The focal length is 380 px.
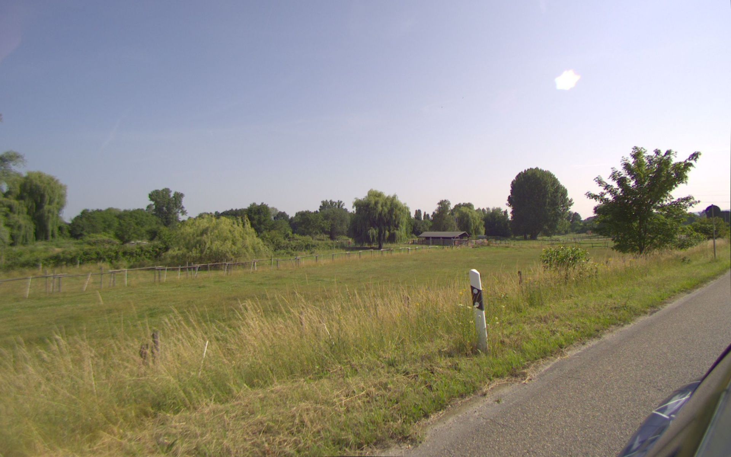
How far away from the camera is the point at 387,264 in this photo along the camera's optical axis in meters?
41.5

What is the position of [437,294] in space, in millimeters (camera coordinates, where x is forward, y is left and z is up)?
(18329, -3744, -3292)

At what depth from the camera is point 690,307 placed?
286 inches

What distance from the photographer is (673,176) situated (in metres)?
20.1

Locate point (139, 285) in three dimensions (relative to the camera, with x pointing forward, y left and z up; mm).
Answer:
(28140, 16427, -4385)

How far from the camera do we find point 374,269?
1531 inches

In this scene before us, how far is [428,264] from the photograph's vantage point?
1618 inches

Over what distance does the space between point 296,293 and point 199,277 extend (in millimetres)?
14935

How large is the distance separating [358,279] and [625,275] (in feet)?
63.9

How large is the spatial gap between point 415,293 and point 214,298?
1056 cm

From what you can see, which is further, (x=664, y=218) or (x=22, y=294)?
(x=22, y=294)

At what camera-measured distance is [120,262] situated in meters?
43.3

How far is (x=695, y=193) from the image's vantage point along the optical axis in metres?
20.7

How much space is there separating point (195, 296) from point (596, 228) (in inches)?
938

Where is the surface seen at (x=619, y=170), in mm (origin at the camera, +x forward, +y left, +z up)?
(23815, -16315, 3239)

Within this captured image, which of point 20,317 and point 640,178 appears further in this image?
point 640,178

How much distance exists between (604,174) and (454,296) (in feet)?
43.2

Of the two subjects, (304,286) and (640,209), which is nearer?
(640,209)

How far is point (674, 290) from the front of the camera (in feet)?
30.0

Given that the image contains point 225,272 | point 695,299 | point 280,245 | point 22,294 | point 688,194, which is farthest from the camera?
point 280,245

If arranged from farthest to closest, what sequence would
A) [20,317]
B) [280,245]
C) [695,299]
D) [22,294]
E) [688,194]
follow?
[280,245], [22,294], [688,194], [20,317], [695,299]

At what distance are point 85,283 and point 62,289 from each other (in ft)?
17.2

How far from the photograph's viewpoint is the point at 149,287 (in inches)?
1082
